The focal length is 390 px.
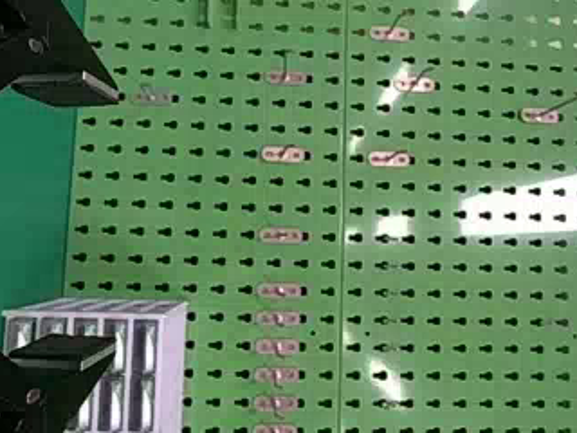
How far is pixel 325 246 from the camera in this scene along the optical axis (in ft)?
2.364

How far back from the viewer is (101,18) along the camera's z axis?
0.746 m

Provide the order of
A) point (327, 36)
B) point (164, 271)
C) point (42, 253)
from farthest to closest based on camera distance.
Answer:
point (327, 36)
point (164, 271)
point (42, 253)

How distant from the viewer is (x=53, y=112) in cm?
64.8

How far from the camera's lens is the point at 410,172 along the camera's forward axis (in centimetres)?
73.8

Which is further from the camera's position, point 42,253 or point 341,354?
point 341,354

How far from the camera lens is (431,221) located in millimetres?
732

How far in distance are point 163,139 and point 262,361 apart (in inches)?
17.54

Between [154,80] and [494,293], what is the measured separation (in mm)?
757

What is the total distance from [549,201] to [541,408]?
0.393 meters

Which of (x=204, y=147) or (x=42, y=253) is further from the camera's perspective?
(x=204, y=147)

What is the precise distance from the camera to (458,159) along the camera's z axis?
2.433 feet

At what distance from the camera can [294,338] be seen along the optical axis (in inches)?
27.75

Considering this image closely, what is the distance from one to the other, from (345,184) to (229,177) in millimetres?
216

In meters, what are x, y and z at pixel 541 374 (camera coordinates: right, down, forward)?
(0.483, 0.301, 0.730)

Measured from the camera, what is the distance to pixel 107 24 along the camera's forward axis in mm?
738

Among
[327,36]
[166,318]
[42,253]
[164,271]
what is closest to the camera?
[166,318]

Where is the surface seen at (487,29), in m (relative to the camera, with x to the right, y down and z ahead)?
(0.396, -0.371, 0.767)

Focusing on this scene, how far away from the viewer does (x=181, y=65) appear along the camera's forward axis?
0.737 m

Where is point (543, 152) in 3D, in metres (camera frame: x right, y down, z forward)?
(0.498, -0.125, 0.751)

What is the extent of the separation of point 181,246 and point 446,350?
1.724ft

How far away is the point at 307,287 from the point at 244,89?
39.1 centimetres
